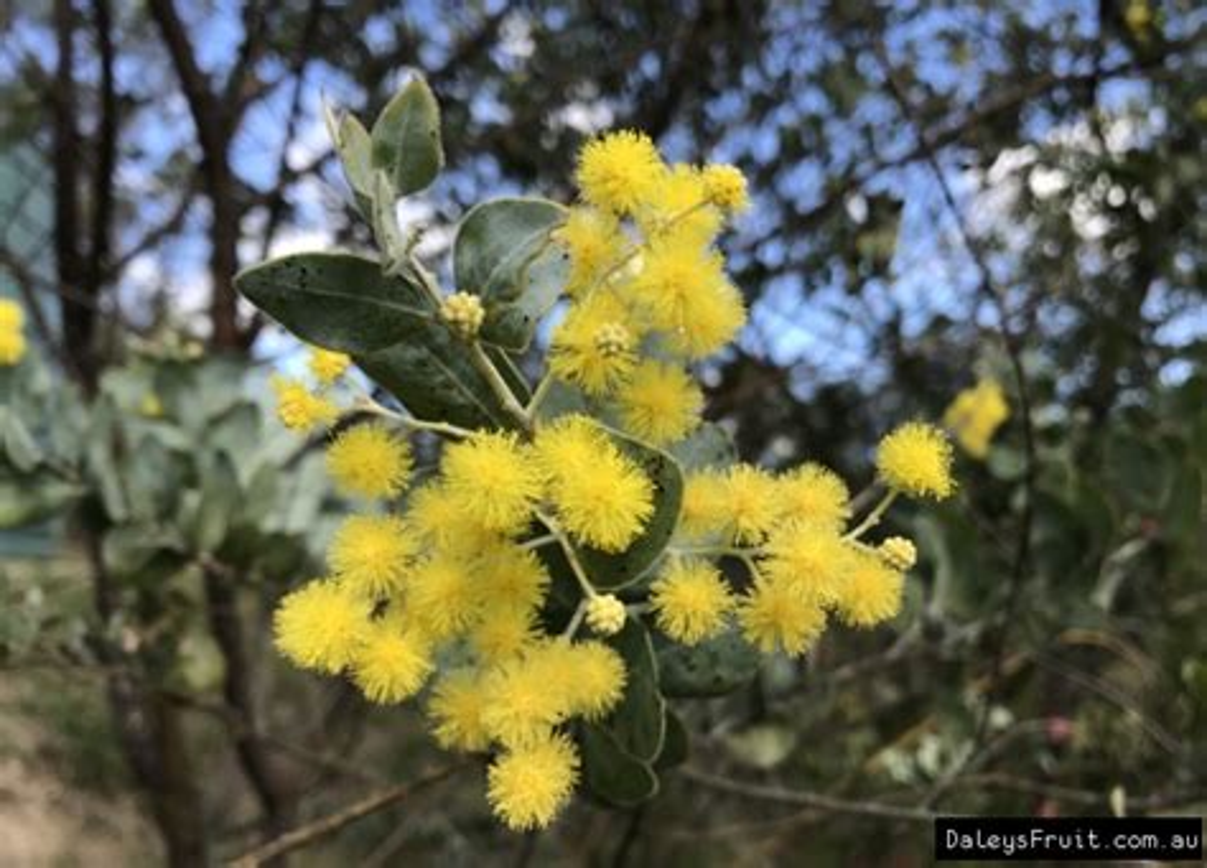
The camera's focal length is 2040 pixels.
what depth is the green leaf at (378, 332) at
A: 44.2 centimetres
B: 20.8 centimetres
B
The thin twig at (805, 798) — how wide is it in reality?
0.2 centimetres
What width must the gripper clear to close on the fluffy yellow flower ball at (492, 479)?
1.0 centimetres
